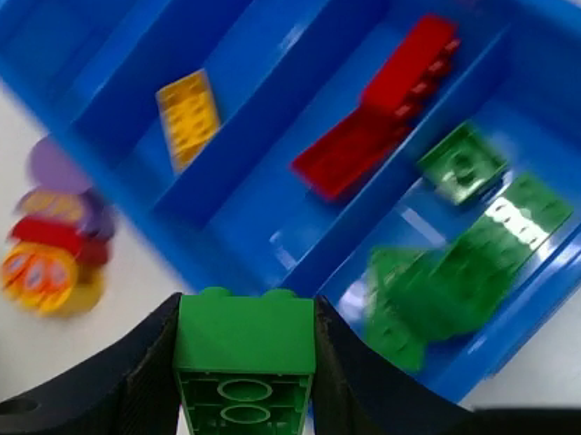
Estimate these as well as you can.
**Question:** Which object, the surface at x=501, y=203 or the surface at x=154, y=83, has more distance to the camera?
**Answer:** That would be the surface at x=154, y=83.

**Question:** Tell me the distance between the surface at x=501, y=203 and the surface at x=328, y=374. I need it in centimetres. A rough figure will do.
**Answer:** It's about 21 cm.

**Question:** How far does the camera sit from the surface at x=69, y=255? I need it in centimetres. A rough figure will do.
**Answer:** Looks like 35 cm.

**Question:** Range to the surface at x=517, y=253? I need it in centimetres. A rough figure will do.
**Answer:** Estimated at 27 cm.

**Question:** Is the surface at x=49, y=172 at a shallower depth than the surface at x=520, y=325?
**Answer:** No

